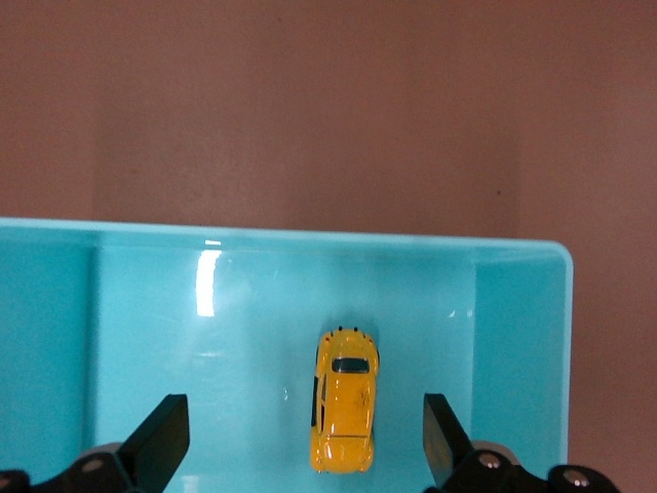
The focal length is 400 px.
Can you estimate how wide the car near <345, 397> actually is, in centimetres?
About 4.0 cm, judging by the image.
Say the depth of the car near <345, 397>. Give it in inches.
About 10.0 in.
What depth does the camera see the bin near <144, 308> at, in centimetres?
28.1 cm or so.
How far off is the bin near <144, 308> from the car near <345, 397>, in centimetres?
Roughly 15.4 cm in a straight line.
